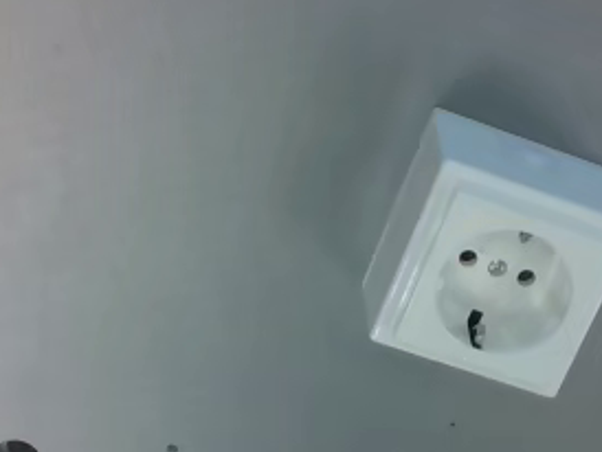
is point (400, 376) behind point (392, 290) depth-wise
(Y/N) Y.
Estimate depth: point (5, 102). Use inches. 17 inches.
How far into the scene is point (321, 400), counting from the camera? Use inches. 18 inches.
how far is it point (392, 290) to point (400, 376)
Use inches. 3 inches.
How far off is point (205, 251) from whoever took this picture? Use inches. 17 inches.
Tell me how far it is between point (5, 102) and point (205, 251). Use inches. 3 inches.
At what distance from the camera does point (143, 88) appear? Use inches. 16 inches.
